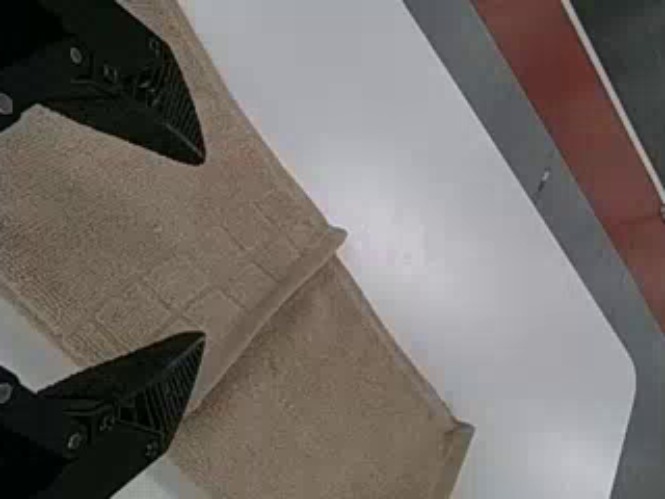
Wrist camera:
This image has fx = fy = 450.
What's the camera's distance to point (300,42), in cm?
36.3
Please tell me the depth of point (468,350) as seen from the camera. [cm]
42.0
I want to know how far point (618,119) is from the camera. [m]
2.628
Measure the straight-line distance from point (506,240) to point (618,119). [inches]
109.9
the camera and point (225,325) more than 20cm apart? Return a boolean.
true
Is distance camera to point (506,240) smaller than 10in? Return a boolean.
false
